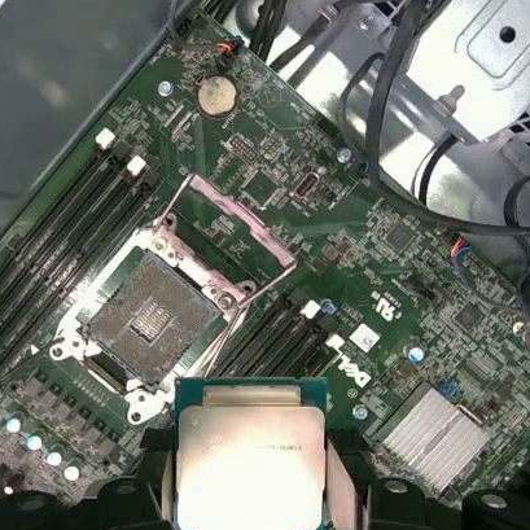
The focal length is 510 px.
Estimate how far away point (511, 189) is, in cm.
26.8
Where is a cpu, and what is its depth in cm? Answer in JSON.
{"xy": [250, 465], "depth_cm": 14.4}
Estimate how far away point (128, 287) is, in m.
0.277
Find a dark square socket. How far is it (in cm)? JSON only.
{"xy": [145, 316], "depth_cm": 27.9}
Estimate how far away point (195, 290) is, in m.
0.276
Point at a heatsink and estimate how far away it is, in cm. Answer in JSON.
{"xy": [436, 434], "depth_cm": 27.7}
